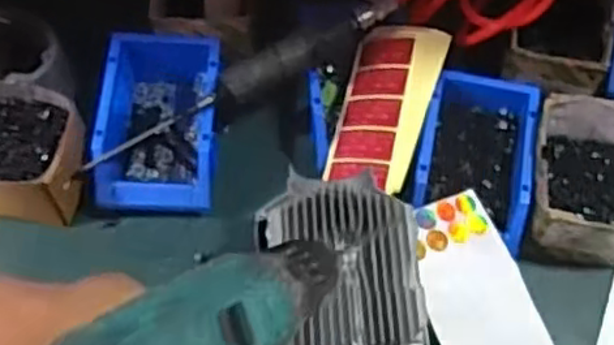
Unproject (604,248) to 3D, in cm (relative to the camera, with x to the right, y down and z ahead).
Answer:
(30.8, 7.8, 82.2)

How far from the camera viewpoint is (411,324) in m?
0.625

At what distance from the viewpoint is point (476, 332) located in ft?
2.549

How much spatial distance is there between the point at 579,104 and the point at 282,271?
563 mm

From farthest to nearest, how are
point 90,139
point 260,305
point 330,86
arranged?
1. point 330,86
2. point 90,139
3. point 260,305

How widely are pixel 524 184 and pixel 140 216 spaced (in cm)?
39.7

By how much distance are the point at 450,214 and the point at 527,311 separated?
0.122m

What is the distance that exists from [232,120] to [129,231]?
0.173 m

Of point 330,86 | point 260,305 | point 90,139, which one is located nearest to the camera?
point 260,305

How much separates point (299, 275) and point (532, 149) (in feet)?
1.647

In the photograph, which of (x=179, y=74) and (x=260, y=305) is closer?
(x=260, y=305)

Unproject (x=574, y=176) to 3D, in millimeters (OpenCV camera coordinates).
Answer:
(291, 4, 867)

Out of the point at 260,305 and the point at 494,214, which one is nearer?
the point at 260,305

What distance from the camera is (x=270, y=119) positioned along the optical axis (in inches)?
36.55

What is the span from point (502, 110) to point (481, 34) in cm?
8.6

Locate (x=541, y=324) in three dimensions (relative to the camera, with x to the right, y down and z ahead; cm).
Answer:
(23.1, 15.0, 78.5)

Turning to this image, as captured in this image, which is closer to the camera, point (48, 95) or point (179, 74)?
point (48, 95)

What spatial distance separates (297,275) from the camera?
376 millimetres

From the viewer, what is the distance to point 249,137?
919 mm

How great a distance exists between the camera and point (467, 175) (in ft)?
2.813

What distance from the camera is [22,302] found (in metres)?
0.321

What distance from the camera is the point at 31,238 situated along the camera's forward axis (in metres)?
0.849

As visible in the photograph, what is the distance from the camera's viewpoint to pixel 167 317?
299 millimetres
